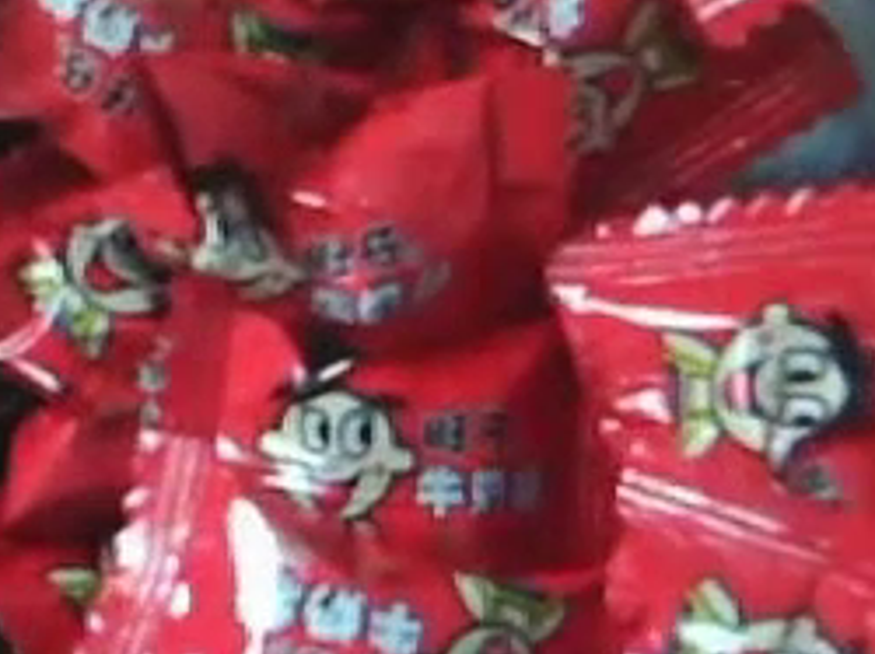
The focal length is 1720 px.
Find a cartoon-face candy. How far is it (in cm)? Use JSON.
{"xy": [334, 442], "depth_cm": 13.7}
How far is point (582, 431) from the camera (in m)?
0.143
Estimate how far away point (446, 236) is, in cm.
13.5
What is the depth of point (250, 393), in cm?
13.8
